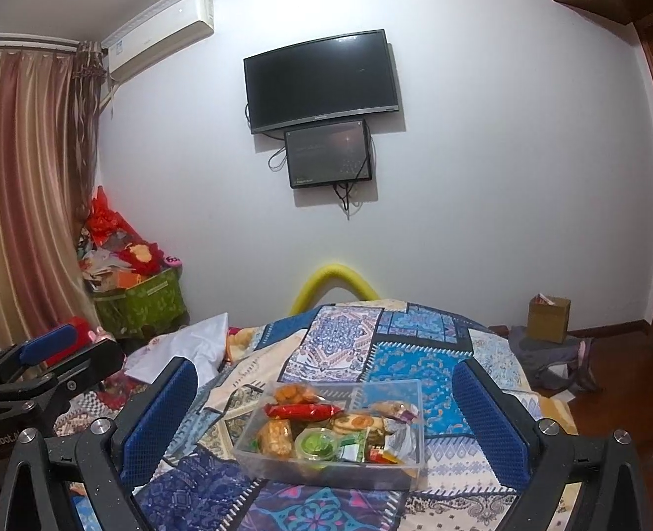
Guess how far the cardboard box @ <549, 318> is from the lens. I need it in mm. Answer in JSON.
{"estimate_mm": 1083}
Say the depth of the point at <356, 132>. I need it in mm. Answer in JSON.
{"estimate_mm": 1290}
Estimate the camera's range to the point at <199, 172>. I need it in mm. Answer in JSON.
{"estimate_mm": 1597}
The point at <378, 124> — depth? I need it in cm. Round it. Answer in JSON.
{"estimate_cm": 133}
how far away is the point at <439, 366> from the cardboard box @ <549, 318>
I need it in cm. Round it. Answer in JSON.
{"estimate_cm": 92}
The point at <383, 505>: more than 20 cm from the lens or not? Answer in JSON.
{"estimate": true}
